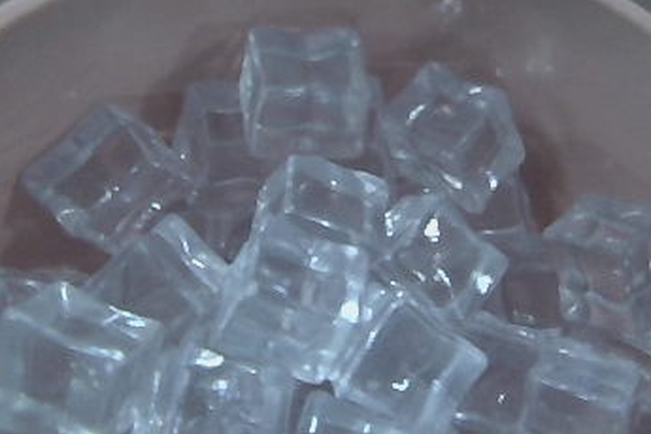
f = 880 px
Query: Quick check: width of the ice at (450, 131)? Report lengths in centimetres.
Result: 3.1 cm
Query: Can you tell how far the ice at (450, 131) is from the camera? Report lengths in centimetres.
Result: 19.0 cm
